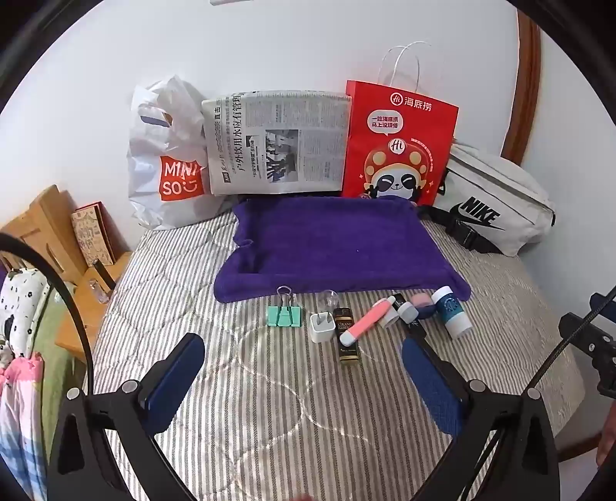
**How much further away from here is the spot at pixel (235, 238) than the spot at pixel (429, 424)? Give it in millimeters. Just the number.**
165

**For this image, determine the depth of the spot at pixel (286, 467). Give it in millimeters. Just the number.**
176

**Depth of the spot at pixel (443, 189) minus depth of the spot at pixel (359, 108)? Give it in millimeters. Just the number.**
111

